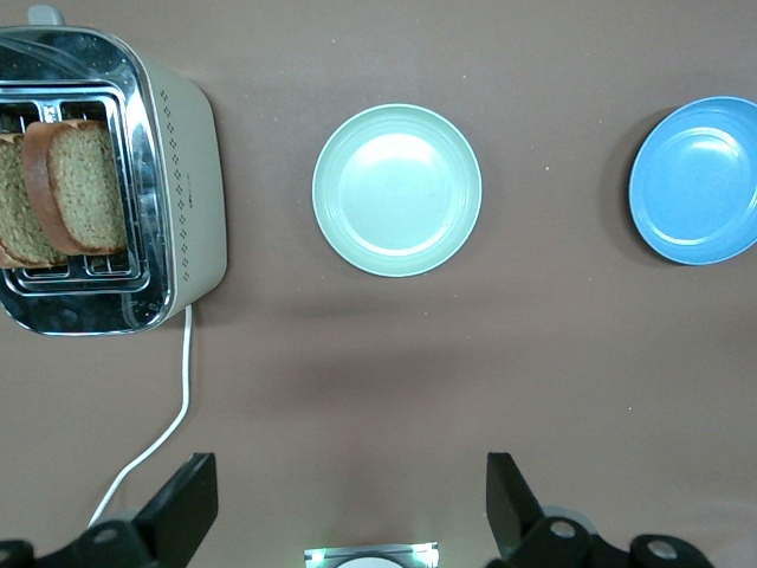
Give me the position of the bread slice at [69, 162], taking the gripper's closed fingertip point as the reference, in centimeters along the camera axes (x right, y down, z forward).
=> [-22.8, -15.8, 18.1]
Determine where the toaster lies with respect to the gripper's fingertips, reporting x, y, z in centimeters with camera axes x right, y down, z forward.
=> [-23.7, -23.0, 18.7]
